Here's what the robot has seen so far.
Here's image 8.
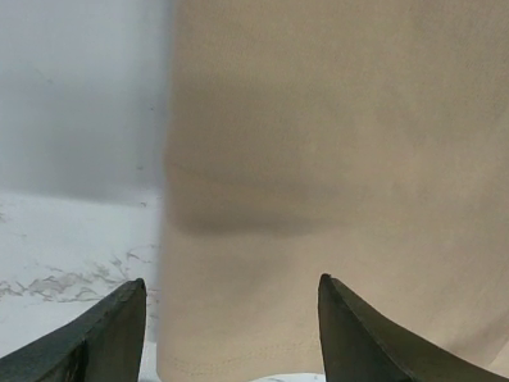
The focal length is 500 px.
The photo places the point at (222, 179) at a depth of 16.7 centimeters.
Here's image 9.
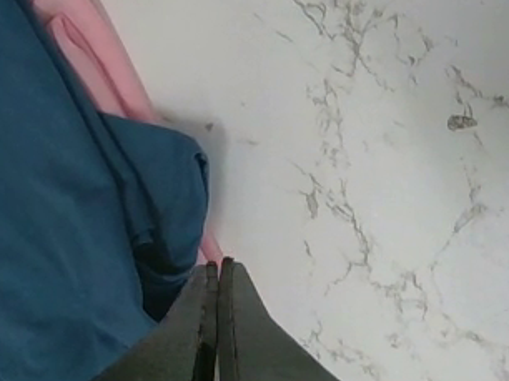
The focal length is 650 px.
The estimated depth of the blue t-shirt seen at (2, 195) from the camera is 33.8 centimeters.
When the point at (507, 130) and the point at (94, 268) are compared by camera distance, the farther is the point at (94, 268).
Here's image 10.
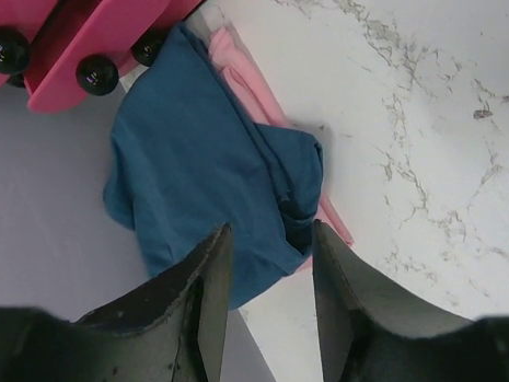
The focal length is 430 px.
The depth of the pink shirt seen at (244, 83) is 35.1 centimeters.
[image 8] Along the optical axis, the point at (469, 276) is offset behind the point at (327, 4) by 6.3 centimeters.
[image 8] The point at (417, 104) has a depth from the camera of 14.8 centimeters.
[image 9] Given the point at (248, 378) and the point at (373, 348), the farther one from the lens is the point at (373, 348).
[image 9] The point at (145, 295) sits 30.2 centimeters from the camera.
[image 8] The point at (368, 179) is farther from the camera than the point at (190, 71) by 2.3 centimeters.
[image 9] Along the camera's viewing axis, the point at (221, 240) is 31.8 centimeters out.
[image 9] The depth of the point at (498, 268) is 26.0 centimeters.
